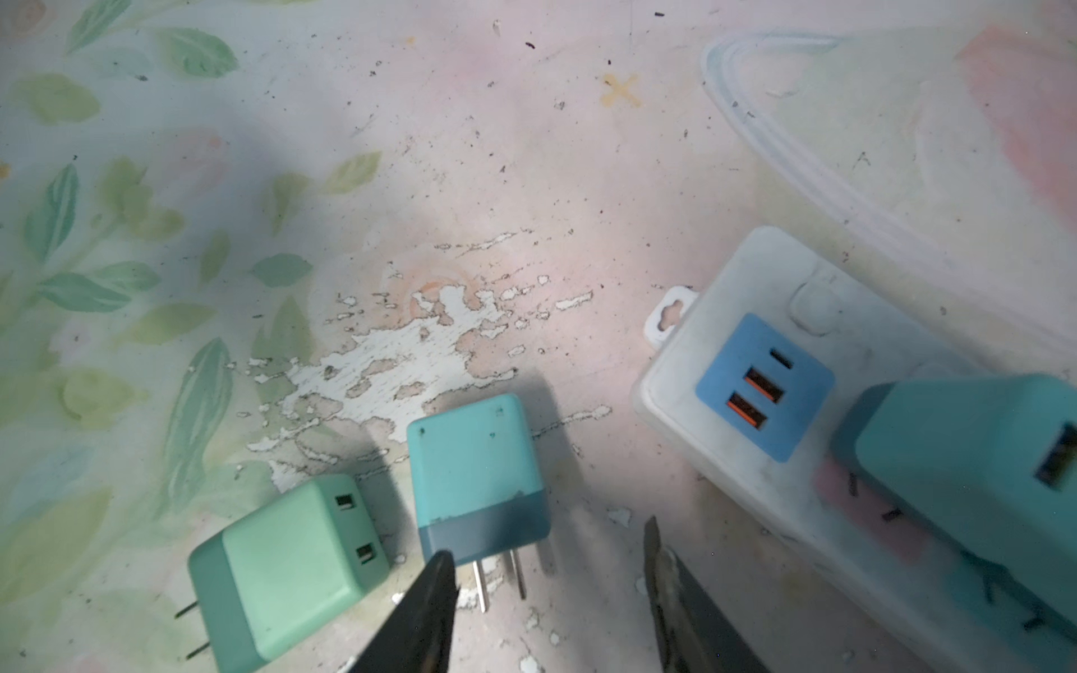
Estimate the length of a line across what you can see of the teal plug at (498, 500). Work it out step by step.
Physical size ≈ 4.2 cm
Endpoints: (416, 522), (545, 489)
Size in pixels = sqrt((545 - 416)^2 + (522 - 489)^2) = 133 px
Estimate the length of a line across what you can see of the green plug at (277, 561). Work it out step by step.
Physical size ≈ 4.1 cm
Endpoints: (250, 513), (317, 629)
Size in pixels = sqrt((317 - 250)^2 + (629 - 513)^2) = 134 px
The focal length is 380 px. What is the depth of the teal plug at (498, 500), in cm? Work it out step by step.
Distance = focal length * physical size / size in pixels = 380 * 4.2 / 133 = 12.0 cm
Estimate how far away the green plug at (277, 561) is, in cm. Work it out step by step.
Distance = focal length * physical size / size in pixels = 380 * 4.1 / 134 = 11.6 cm
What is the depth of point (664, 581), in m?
0.08
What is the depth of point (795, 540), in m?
0.12
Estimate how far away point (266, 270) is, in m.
0.17
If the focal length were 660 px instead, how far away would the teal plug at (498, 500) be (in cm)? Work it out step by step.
Distance = focal length * physical size / size in pixels = 660 * 4.2 / 133 = 20.8 cm
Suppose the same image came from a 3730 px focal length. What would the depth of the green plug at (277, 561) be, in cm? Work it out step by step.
Distance = focal length * physical size / size in pixels = 3730 * 4.1 / 134 = 114.1 cm
